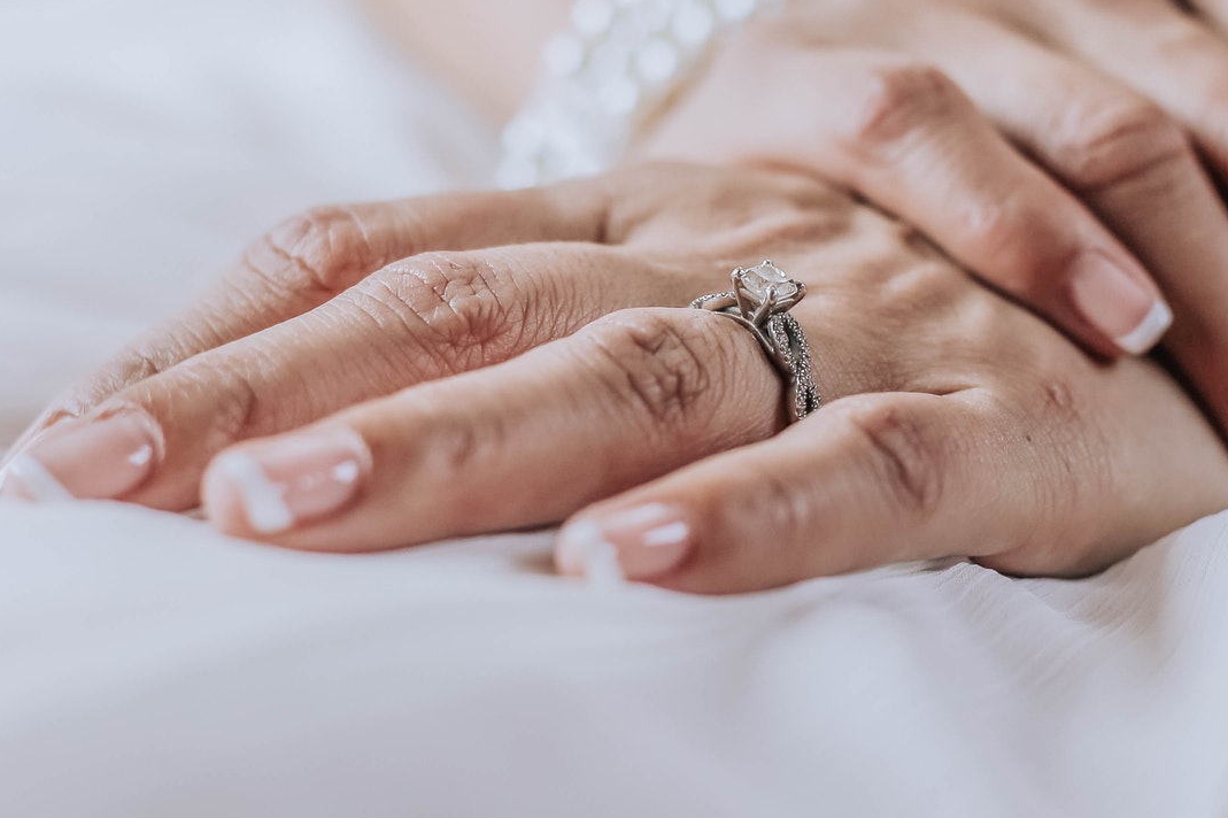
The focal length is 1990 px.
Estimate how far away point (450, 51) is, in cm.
32.5
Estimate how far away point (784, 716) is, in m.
0.153
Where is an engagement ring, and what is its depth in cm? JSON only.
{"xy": [772, 325], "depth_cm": 18.3}
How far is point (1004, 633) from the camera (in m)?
0.170
